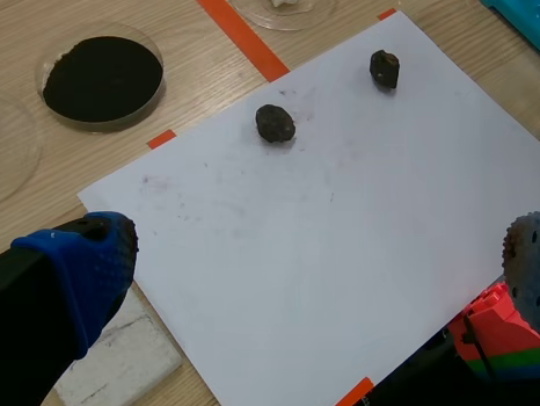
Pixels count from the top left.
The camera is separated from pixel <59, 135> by 31.8 cm.
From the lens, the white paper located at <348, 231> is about 30.1 cm away.
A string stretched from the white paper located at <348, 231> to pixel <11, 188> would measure 22.1 cm.
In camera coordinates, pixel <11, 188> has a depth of 29.8 cm.
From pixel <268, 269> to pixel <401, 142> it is 13.9 cm.
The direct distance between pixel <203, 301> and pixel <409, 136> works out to 19.1 cm.
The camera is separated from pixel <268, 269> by 28.6 cm.
